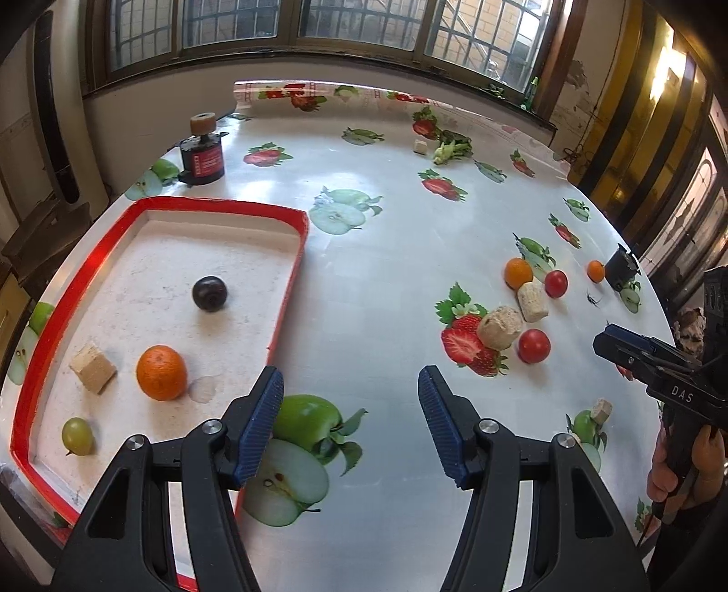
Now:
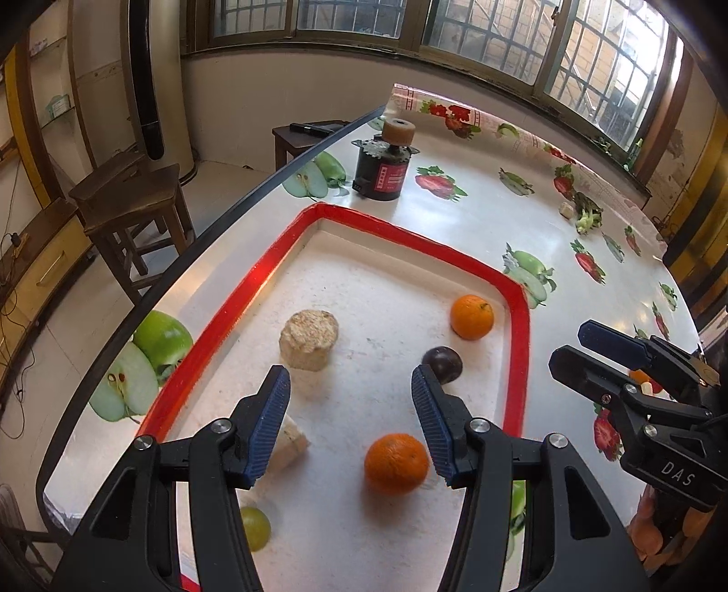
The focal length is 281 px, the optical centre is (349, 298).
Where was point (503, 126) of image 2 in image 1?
[340, 88]
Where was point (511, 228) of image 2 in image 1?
[336, 173]
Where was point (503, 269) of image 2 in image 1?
[310, 207]
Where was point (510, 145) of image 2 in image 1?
[358, 105]
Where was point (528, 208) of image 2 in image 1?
[368, 153]
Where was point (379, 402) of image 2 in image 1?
[166, 332]
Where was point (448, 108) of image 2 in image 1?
[284, 88]
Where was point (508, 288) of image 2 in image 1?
[293, 218]
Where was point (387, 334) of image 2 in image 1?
[179, 281]
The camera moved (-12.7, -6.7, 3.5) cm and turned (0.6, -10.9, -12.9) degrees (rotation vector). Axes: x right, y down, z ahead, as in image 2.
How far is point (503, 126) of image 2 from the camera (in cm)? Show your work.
Same point in image 1: (340, 88)
Lens distortion: too large to triangulate
Estimated depth ≈ 38.0 cm
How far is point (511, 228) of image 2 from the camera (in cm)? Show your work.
Same point in image 1: (336, 173)
Lens distortion: too large to triangulate
Estimated depth ≈ 31.9 cm
